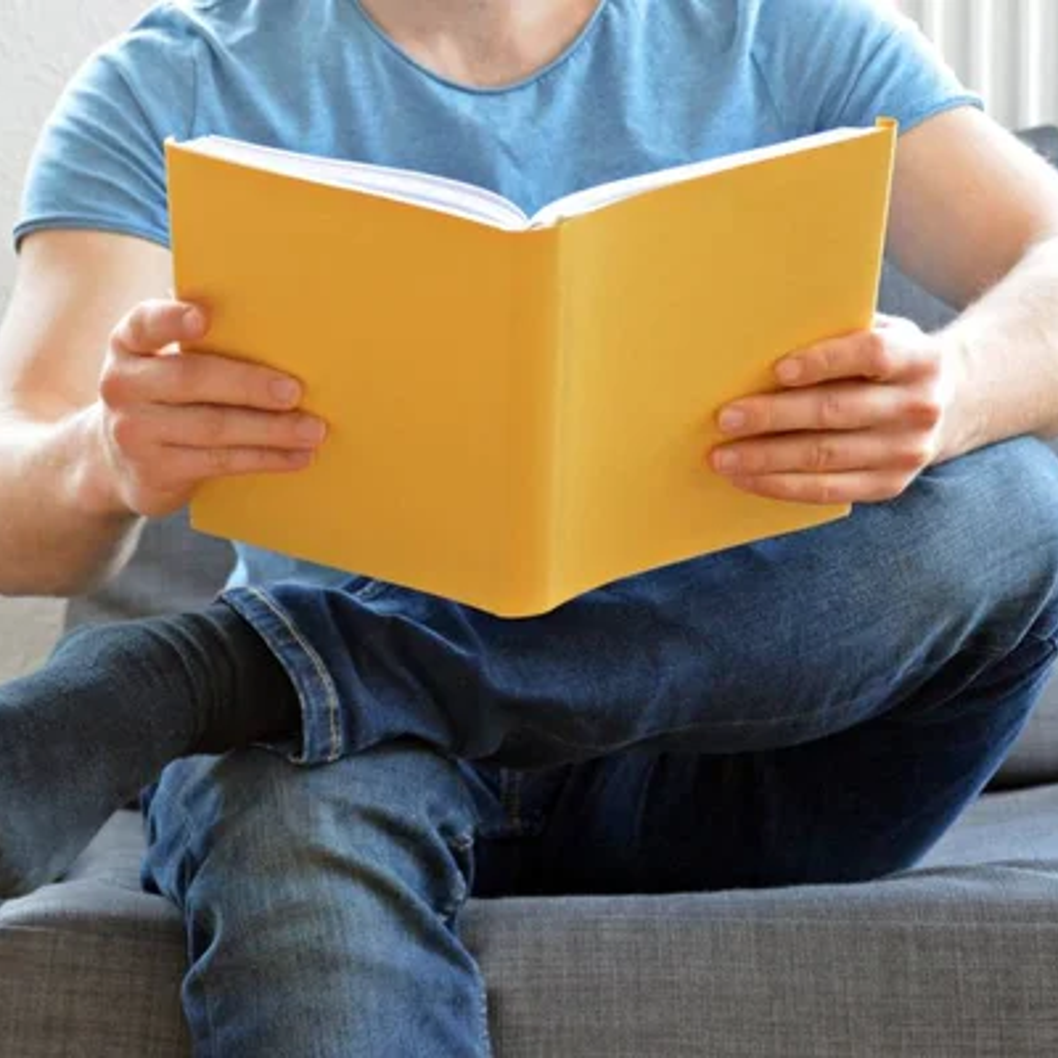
* **the open book distance from lens:** 1.77 metres.
* **the point at (11,48) depth (from camera):** 2.98 metres.
* **real distance the point at (522,125) to the point at (265,794):** 0.56 metres.
* **the point at (265,794) or the point at (522,125) farther away:** The point at (522,125).
* **measured distance the point at (11,48) to the open book at (522,350):** 1.34 metres.
* **distance camera to the point at (850,424):** 1.90 metres.
